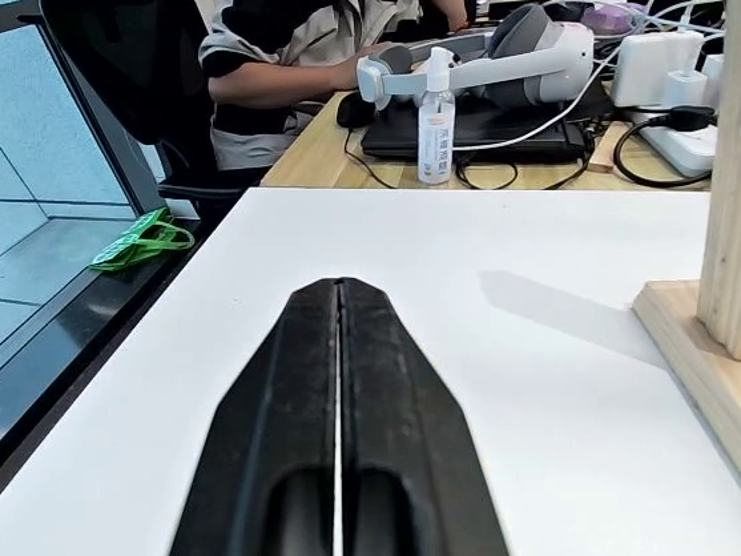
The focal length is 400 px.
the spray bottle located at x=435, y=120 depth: 43 cm.
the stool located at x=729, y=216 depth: 19 cm.
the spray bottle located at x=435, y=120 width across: 4 cm.
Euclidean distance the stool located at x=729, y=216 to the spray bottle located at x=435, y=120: 29 cm.
